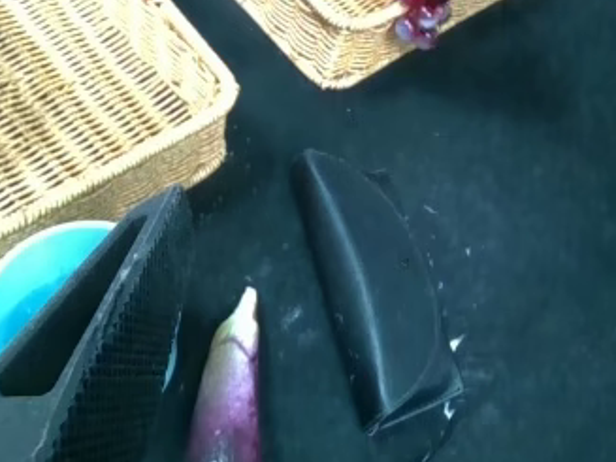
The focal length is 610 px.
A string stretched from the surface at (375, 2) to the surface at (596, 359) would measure 13.1 inches.
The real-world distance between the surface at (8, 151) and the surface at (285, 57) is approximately 8.0 inches.
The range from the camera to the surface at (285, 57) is 18.6 inches.
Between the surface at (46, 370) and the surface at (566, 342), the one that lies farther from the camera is the surface at (566, 342).
